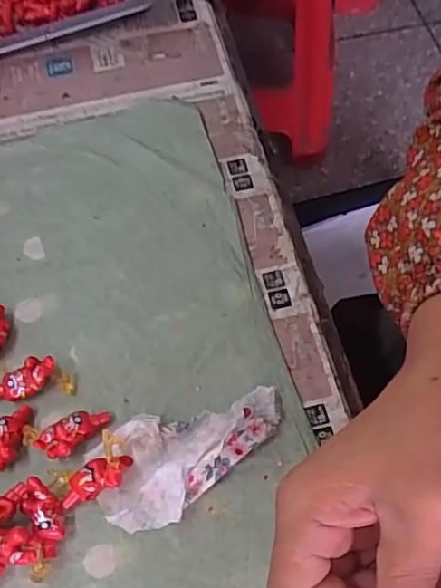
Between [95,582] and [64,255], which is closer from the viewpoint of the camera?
[95,582]

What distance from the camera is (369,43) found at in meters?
1.660

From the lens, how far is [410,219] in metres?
0.278

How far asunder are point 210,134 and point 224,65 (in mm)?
66

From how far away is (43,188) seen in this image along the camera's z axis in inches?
16.54

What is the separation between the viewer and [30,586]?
0.870ft

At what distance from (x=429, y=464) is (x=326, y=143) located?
134.3cm

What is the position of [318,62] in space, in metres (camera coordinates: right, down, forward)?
(0.214, -0.463, 1.362)

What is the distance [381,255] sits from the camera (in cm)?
32.6

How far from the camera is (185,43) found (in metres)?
0.501

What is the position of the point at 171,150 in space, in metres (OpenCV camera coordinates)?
(-0.033, -0.091, 0.431)

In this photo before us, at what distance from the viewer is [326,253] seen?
1337 mm

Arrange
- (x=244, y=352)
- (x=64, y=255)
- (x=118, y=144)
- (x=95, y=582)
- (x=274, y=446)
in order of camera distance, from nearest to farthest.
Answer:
(x=95, y=582), (x=274, y=446), (x=244, y=352), (x=64, y=255), (x=118, y=144)

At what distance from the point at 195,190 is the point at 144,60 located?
0.136 metres

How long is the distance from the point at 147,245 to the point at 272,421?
150 mm

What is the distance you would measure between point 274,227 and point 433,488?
0.788 ft

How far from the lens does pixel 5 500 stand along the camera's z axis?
0.275 metres

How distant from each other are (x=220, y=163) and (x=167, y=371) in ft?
0.534

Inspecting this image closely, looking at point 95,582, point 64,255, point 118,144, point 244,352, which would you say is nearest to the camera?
point 95,582

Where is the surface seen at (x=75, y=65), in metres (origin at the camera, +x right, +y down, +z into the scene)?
(-0.107, -0.160, 0.488)

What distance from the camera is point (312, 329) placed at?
351 millimetres

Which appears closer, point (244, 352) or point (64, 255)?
point (244, 352)

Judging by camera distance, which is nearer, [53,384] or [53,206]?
[53,384]
